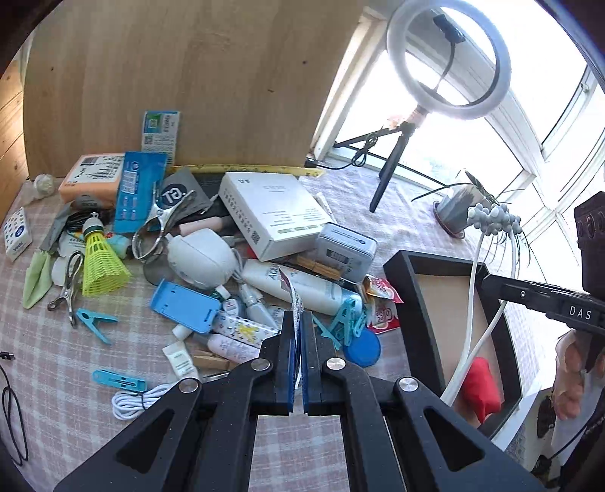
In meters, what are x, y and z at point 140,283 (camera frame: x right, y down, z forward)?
(-0.173, 0.030, 0.210)

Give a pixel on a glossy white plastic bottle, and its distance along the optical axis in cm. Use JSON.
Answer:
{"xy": [303, 282], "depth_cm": 24.9}

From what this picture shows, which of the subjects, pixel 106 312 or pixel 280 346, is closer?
pixel 280 346

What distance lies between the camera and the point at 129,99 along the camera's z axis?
197mm

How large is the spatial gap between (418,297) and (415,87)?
0.33 m

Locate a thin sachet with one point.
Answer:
[296, 299]

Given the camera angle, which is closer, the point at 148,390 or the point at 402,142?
the point at 148,390

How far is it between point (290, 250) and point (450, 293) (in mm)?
335

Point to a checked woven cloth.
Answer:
(95,352)

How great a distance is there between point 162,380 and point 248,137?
0.32 m

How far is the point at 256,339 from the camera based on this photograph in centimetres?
19.7

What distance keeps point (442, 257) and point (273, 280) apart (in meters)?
0.30

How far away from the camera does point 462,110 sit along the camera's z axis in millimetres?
272

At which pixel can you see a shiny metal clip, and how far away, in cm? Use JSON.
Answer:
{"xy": [153, 231], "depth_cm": 24.2}

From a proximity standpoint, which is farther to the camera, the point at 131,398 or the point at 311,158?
the point at 311,158

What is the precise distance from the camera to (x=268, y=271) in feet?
0.80

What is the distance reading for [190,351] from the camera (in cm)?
19.6

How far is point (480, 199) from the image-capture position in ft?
1.32

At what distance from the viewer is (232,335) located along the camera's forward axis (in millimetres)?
201

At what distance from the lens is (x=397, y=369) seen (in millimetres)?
259

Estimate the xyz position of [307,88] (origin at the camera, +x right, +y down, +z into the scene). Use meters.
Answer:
(0.013, -0.231, 0.260)
